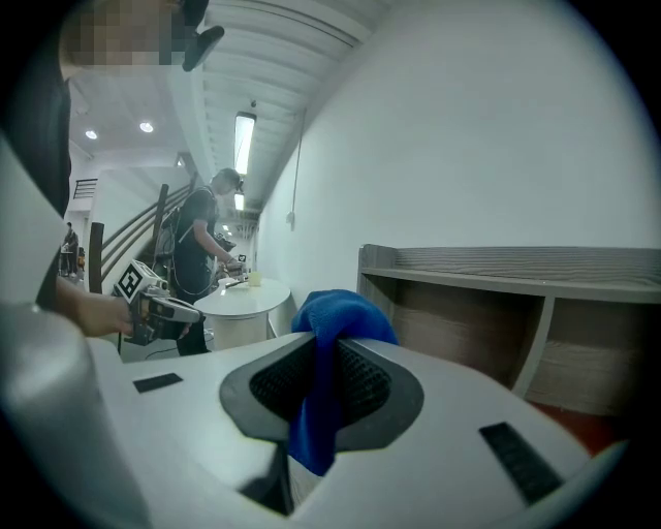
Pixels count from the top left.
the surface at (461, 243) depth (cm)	26.1
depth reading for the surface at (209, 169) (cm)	191.1
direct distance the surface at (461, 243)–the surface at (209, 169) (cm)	308.5
